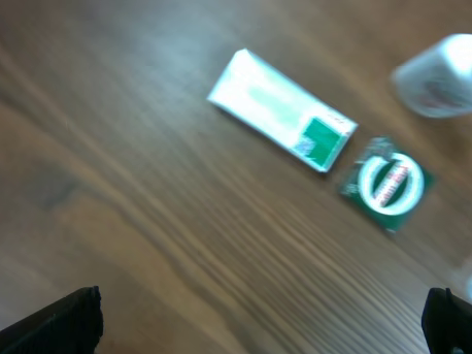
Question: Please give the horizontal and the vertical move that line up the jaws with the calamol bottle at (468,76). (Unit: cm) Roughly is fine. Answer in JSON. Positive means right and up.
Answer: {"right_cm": 14, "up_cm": 4}

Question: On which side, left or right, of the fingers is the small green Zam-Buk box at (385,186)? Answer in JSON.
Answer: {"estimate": "right"}

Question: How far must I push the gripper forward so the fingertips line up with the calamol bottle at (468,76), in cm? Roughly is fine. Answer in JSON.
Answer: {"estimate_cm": 16}

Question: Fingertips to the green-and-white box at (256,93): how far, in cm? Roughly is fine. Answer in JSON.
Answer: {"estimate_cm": 22}

